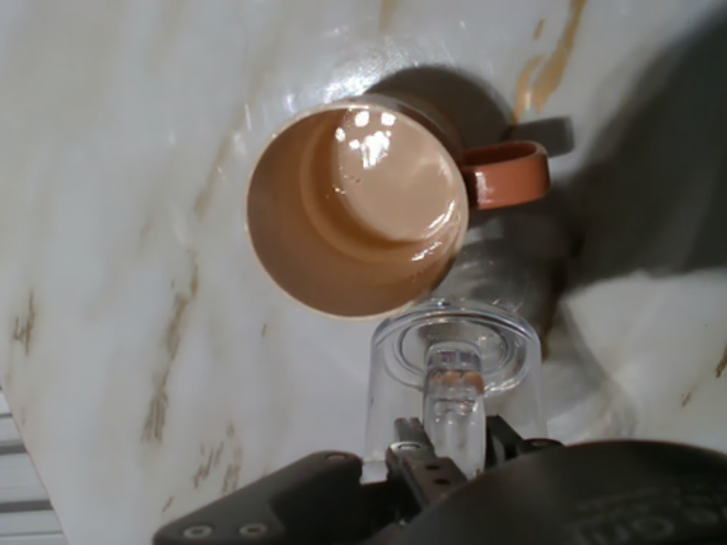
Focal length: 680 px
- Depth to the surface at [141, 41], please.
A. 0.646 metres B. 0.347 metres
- B
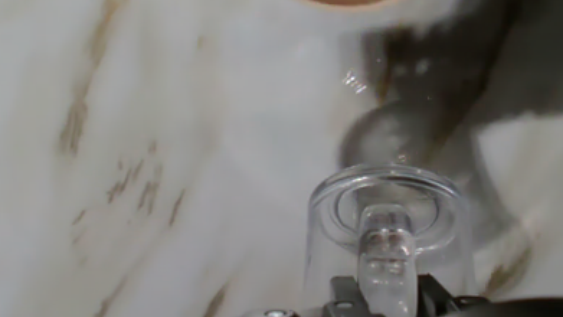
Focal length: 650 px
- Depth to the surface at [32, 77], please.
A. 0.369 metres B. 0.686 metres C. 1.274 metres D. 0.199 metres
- A
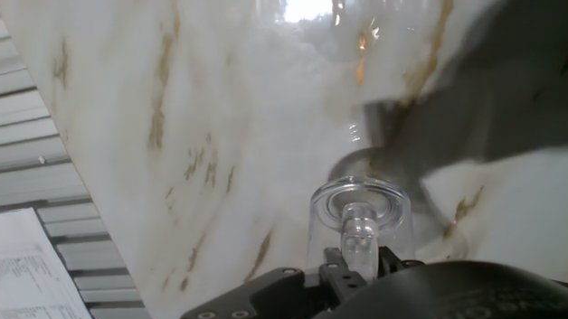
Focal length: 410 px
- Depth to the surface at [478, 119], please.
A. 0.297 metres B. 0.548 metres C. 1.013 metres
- A
